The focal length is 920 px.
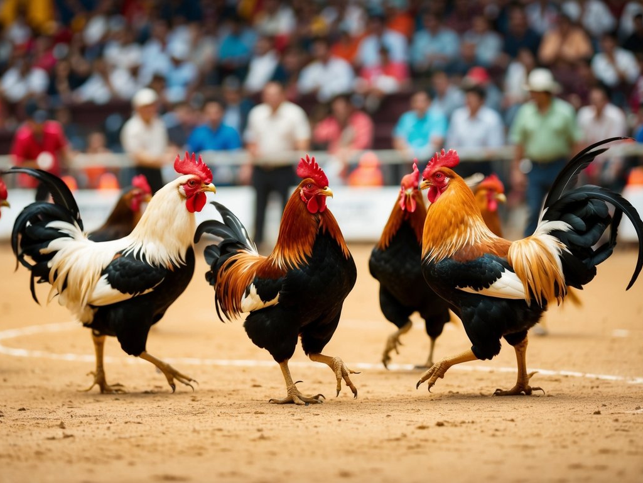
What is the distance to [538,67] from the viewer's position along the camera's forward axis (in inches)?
613

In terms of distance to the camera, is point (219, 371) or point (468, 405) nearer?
point (468, 405)

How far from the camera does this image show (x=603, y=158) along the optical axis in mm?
14061

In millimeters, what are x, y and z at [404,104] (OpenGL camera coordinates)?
(1492, 2471, -16740)

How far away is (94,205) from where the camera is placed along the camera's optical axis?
15.6 m

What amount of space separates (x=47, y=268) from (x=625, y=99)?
11.2 metres

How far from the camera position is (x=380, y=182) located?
49.8 feet

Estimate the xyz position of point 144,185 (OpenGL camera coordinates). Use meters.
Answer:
(-1.78, 0.56, -9.20)

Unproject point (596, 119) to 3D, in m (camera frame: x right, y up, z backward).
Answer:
(4.13, 1.84, -14.02)

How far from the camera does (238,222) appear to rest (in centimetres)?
711

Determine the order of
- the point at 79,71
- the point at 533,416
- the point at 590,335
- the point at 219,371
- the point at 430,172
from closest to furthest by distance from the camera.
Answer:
the point at 533,416, the point at 430,172, the point at 219,371, the point at 590,335, the point at 79,71

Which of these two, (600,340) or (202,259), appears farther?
(202,259)

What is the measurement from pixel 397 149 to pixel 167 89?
6512mm

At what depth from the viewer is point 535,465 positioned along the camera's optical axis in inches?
175

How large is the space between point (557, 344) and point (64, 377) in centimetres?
458

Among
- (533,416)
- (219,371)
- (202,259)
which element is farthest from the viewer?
(202,259)

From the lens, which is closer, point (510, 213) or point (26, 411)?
point (26, 411)

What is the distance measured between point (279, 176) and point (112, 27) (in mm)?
8984

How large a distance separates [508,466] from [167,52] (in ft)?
56.0

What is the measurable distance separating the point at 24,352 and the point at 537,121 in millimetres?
6829

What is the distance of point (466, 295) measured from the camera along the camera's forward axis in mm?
6186

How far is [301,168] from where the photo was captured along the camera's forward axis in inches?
241

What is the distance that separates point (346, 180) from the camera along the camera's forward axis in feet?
50.1
